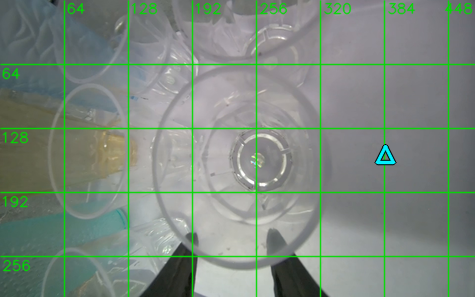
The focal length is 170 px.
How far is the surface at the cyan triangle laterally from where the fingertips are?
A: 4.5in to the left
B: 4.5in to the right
B
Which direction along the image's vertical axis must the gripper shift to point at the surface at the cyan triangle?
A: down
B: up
B
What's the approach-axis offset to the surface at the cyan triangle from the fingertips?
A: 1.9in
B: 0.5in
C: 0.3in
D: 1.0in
A
